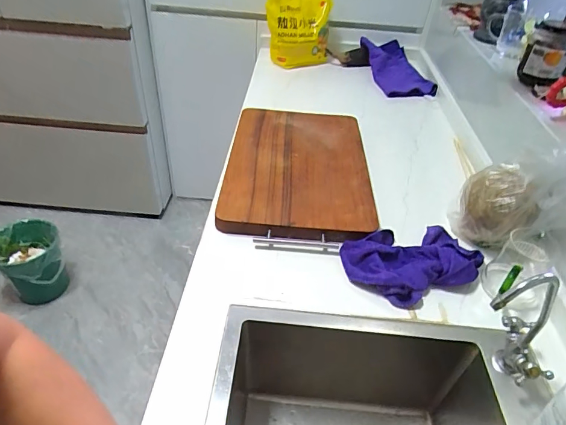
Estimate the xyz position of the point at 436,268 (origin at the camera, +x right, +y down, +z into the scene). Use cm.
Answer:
(24.8, 9.1, 65.8)

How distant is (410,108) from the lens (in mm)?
1189

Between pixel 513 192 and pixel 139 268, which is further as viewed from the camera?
pixel 139 268

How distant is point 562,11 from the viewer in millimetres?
1059

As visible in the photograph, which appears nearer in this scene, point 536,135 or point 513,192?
point 513,192

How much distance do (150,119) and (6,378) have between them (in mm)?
1565

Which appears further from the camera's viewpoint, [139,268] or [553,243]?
[139,268]

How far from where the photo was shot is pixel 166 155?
1822mm

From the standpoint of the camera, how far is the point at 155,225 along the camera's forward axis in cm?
187.2

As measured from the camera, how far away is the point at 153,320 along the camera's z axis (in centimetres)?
145.2

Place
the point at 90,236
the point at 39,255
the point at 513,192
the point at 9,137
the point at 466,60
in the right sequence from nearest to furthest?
1. the point at 513,192
2. the point at 466,60
3. the point at 39,255
4. the point at 9,137
5. the point at 90,236

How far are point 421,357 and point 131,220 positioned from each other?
4.997ft

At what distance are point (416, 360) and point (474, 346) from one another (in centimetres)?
12.1

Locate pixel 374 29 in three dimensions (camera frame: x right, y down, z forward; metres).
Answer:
(0.314, -0.628, 1.391)

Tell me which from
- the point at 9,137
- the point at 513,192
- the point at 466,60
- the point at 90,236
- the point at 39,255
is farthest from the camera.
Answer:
the point at 90,236

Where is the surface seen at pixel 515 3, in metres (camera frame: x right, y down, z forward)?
(0.584, -0.525, 1.020)

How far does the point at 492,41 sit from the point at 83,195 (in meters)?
1.645

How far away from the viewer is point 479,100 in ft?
3.897

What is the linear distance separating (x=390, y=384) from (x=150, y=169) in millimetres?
1351

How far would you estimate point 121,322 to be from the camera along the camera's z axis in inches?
59.77

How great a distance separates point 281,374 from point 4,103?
1.543m

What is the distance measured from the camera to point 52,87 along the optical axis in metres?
1.496

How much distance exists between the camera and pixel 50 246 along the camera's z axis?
56.48 inches
